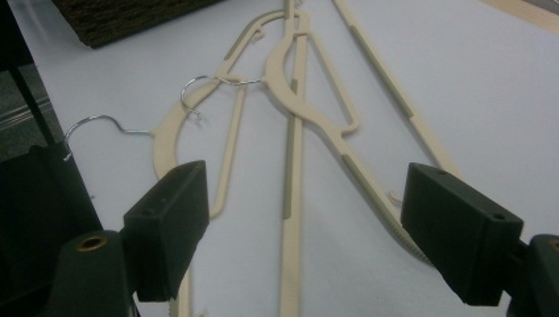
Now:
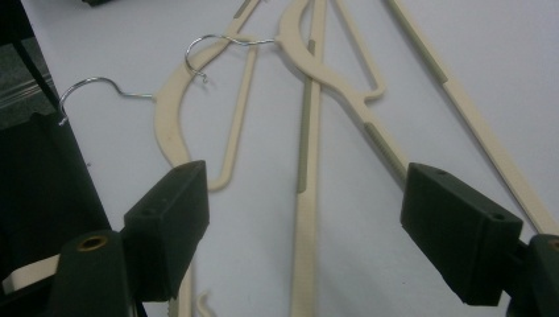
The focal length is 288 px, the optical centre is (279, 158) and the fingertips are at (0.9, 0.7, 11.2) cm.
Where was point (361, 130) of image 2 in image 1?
[339, 161]
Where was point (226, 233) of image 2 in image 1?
[220, 257]
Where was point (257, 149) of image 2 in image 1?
[247, 180]
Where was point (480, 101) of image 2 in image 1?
[442, 133]
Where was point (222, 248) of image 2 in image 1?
[216, 272]
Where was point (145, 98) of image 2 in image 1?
[144, 134]
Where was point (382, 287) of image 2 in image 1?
[359, 302]
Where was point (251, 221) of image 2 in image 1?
[242, 246]
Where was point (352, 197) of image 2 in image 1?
[332, 222]
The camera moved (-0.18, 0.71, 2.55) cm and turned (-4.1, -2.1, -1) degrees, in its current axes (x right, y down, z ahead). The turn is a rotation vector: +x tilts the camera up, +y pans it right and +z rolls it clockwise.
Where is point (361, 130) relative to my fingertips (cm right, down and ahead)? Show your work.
In image 1: (339, 161)
Lens distortion: small
Corrected for the turn = (339, 161) rotated by (4.1, 2.1, 1) degrees = (350, 141)
Shift in x = 350 - 361 = -11 px
Pixels from centre = 350 - 279 = 71 px
Depth = (focal length * move right - pixels from centre * move ahead) / shift = (288 * (-0.18) - 71 * 2.55) / (-11) = (-51.84 - 181.05) / (-11) = -232.89 / (-11) = 21.2 cm
Right of the camera = (x - centre x) * depth / focal length = (361 - 279) * 21.2 / 288 = 6.0 cm
Down from the camera = (y - centre y) * depth / focal length = (130 - 158) * 21.2 / 288 = -2.1 cm
From the fingertips = (right, down, depth) - fingertips = (6.0, -2.1, 21.2) - (0.9, 0.7, 11.2) = (5.1, -2.8, 10.0) cm
If I closed now, would that point be between the fingertips? no
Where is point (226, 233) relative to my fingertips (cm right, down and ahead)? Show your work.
In image 1: (220, 257)
Lens distortion: small
Corrected for the turn = (220, 257) rotated by (4.1, 2.1, 1) degrees = (231, 233)
Shift in x = 231 - 226 = 5 px, too small to triangulate
Estimated depth ~ 17.6 cm
Right of the camera = (x - centre x) * depth / focal length = (226 - 279) * 17.6 / 288 = -3.2 cm
Down from the camera = (y - centre y) * depth / focal length = (233 - 158) * 17.6 / 288 = 4.6 cm
From the fingertips = (right, down, depth) - fingertips = (-3.2, 4.6, 17.6) - (0.9, 0.7, 11.2) = (-4.1, 3.9, 6.4) cm
If I closed now, would that point be between the fingertips? no
